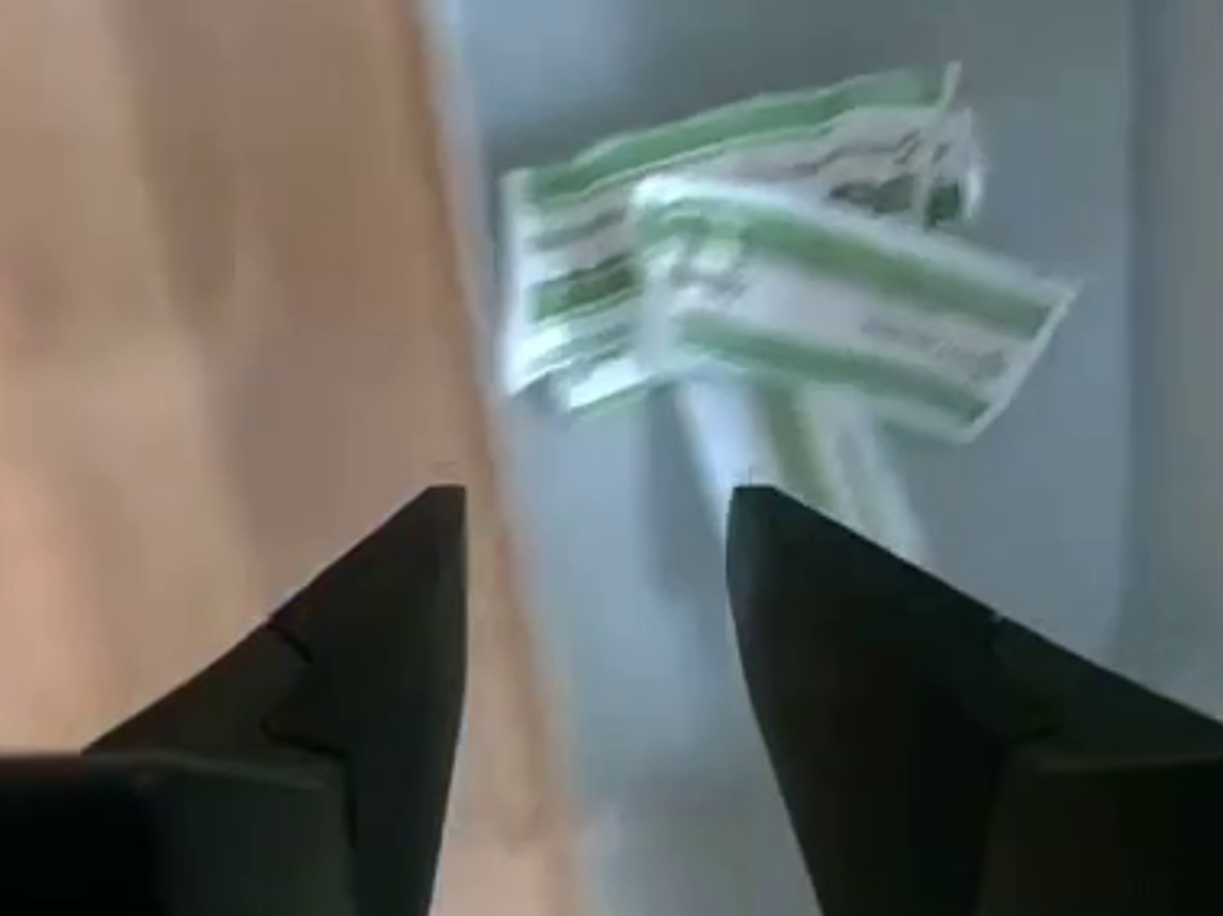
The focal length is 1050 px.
I need the width of the green-white strip sachet near [811, 295].
=> I'd estimate 3.2 centimeters.
The green-white strip sachet near [811, 295] to the green-striped strip near [740, 346], how far?
=> The distance is about 1.5 centimeters.
Find the depth of the green-striped strip near [740, 346].
=> I'd say 18.6 centimeters.
